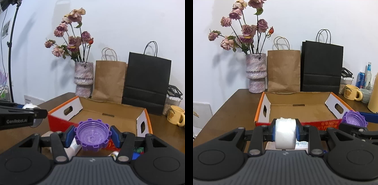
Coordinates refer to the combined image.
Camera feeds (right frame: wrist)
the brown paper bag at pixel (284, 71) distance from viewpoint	65.6 cm.
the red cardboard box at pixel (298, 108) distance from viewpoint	48.9 cm.
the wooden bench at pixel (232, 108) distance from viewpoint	46.5 cm.
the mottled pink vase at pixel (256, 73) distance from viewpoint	59.5 cm.
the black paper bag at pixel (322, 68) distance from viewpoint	60.8 cm.
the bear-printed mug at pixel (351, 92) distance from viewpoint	57.9 cm.
